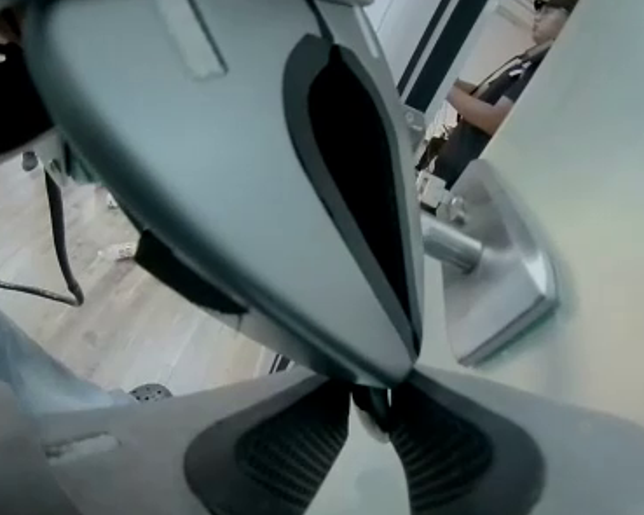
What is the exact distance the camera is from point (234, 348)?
1.043 meters

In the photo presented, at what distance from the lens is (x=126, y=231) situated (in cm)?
122.0

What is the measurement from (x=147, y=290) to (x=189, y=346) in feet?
1.031

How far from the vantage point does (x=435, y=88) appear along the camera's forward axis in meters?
0.181

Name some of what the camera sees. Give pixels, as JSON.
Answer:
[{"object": "handle", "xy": [498, 273]}]

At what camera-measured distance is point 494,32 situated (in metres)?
2.673

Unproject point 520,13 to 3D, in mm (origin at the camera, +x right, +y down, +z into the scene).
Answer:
(2770, -3565, 2195)

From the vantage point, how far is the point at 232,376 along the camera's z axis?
965 millimetres

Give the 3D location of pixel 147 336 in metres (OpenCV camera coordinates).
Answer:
(-0.674, 0.307, 0.946)

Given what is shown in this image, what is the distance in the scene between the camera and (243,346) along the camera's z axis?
106.1 centimetres

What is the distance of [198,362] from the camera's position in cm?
95.5

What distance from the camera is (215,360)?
38.70 inches
